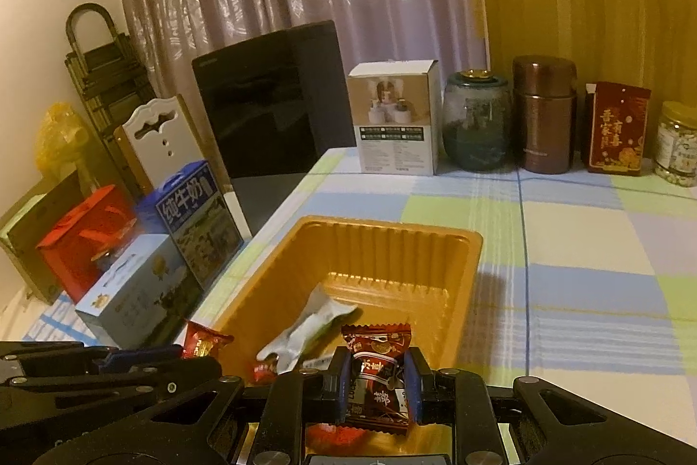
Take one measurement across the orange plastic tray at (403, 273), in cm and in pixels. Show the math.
Real span ≈ 22.3 cm
Edges: (234, 299), (473, 286)
Span in pixels = √((473 - 234)² + (299 - 286)²) = 239 px
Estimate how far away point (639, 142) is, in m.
0.478
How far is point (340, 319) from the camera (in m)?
0.376
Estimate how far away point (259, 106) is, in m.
0.808
